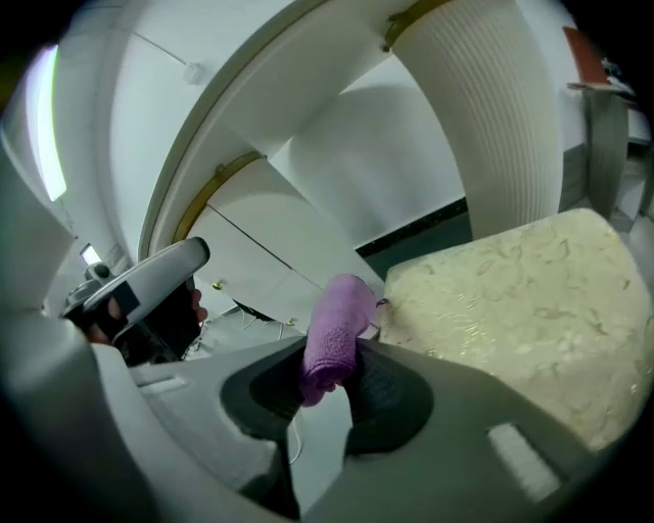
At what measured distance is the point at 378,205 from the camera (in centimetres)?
68.5

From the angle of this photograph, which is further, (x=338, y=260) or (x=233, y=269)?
(x=338, y=260)

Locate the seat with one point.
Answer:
[510, 306]

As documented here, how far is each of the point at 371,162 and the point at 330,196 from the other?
23.6cm

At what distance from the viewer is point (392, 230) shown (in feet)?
2.52

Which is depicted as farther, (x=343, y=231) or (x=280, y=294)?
(x=343, y=231)

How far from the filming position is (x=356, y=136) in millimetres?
486

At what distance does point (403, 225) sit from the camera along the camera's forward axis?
0.74 metres

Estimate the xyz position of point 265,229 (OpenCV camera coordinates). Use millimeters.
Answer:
(-128, -66, 306)

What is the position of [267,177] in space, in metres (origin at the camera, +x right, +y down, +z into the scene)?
(-0.139, -0.197, 0.324)

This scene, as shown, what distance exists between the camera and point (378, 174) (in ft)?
1.90

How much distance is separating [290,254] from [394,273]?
8.82 inches

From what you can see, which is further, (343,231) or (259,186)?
(343,231)

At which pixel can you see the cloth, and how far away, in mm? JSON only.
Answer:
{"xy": [335, 331], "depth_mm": 89}

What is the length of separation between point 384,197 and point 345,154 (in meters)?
0.26

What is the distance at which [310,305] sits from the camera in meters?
0.41

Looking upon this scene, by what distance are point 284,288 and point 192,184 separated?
11.23 inches

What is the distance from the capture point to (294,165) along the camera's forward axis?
60.4 centimetres

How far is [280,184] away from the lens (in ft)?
1.15
